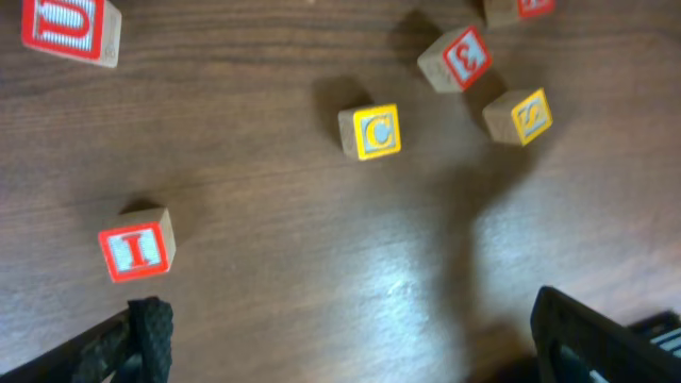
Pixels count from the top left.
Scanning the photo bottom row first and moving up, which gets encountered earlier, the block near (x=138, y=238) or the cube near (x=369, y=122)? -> the block
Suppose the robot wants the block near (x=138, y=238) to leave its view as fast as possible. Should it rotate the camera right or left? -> right
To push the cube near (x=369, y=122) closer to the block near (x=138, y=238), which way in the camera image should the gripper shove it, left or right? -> left
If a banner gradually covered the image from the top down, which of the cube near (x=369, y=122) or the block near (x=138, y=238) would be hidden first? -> the cube
